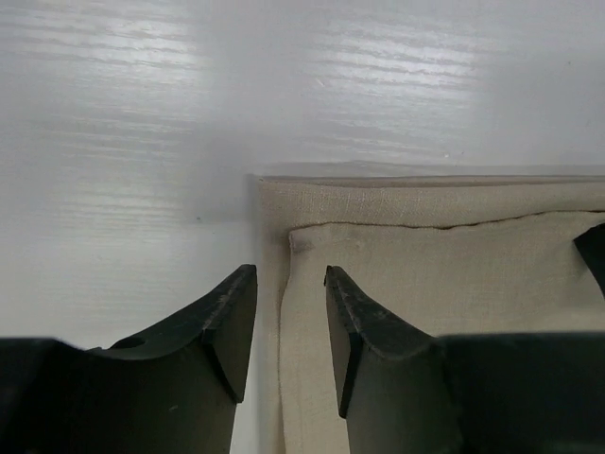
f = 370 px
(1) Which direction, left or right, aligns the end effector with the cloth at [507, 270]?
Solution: Right.
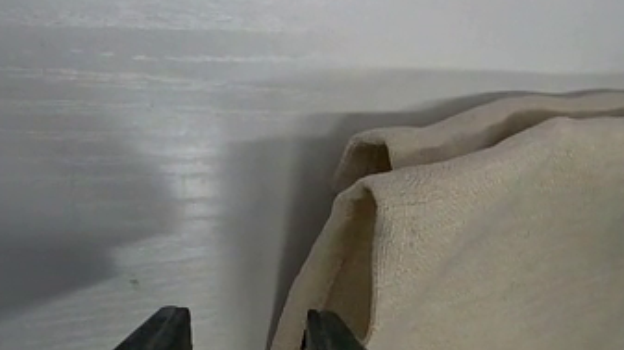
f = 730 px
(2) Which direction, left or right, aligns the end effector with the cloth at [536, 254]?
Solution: Right.
